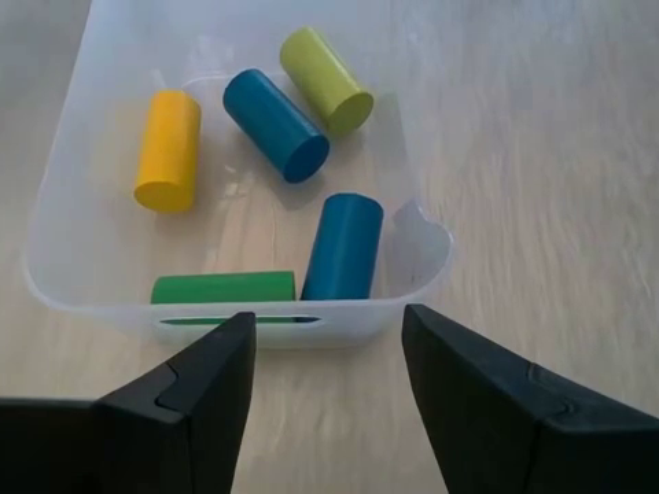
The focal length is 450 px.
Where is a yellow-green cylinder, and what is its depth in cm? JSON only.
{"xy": [338, 96], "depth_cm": 22.5}
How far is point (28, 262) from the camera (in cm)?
13.9
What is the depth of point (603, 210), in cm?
22.2
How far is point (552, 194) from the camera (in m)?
0.229
